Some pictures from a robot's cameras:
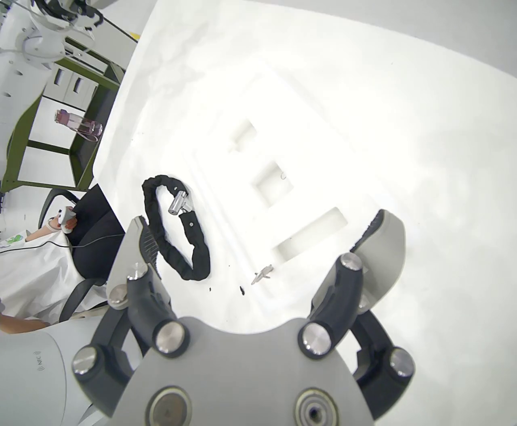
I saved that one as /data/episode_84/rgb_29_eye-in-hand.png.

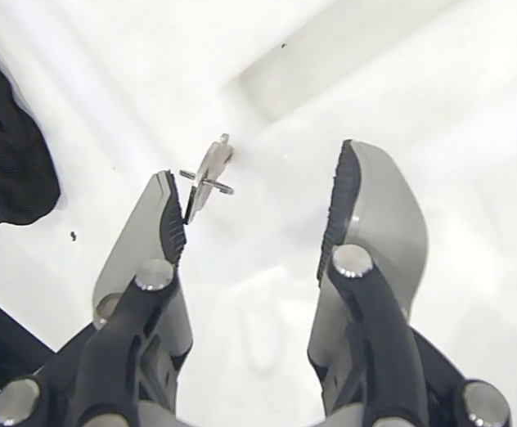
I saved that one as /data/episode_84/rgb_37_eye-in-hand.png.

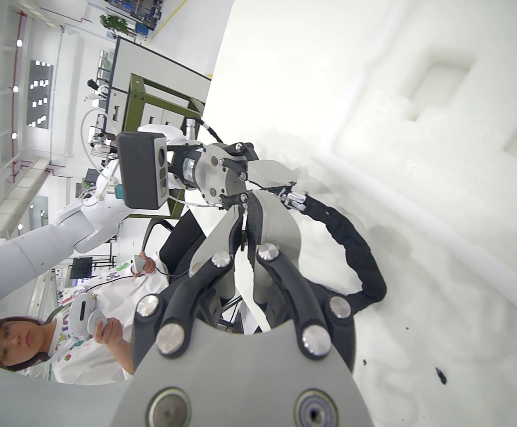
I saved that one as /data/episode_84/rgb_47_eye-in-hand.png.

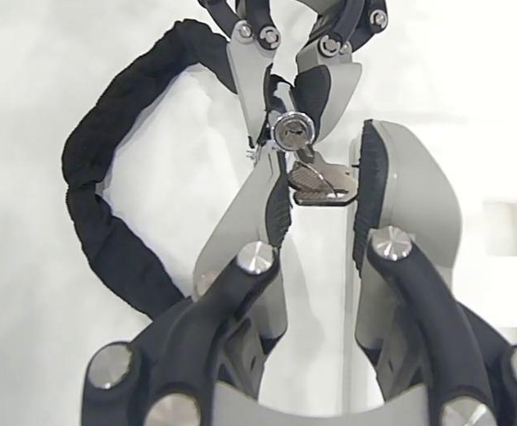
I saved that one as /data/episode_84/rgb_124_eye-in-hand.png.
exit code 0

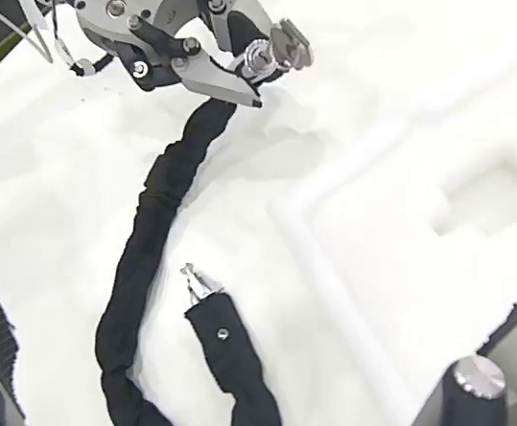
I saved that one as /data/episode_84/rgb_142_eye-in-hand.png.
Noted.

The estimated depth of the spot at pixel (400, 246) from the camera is 9.7 in.
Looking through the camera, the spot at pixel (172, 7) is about 10.7 in away.
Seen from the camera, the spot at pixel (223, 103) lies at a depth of 14.9 in.
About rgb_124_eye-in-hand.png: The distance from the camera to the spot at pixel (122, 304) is 11.5 in.
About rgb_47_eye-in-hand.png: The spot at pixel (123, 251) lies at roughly 189.6 in from the camera.
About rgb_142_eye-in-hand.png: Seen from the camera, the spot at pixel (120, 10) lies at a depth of 10.4 in.
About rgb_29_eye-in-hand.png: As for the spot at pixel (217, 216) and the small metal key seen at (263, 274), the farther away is the spot at pixel (217, 216).
